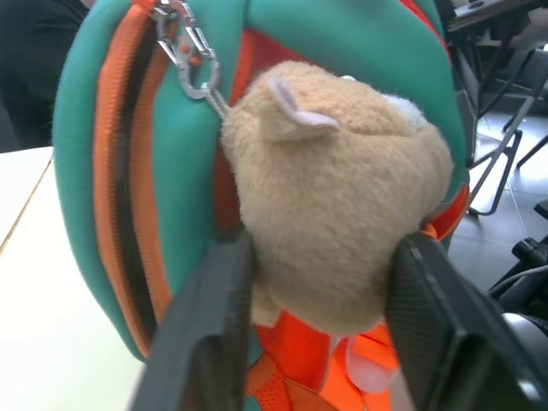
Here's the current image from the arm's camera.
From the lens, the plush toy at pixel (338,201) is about 3.0 inches away.
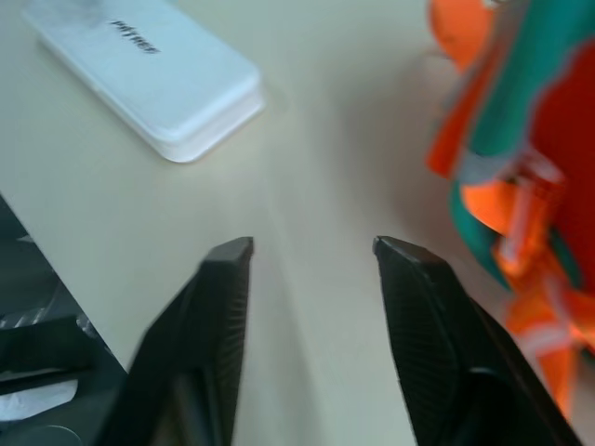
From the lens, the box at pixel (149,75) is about 8.1 inches away.
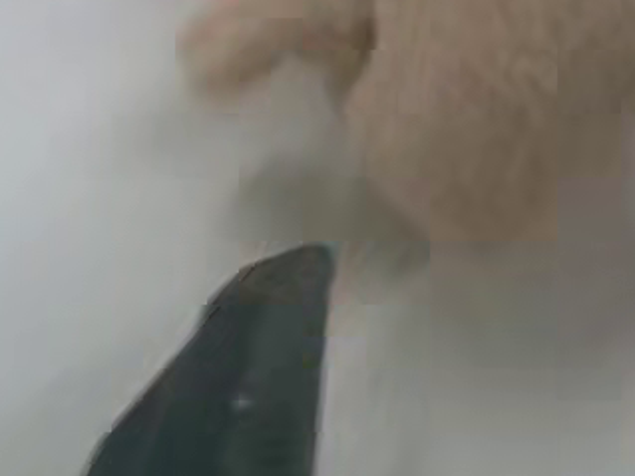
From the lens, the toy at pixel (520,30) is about 4.7 inches away.
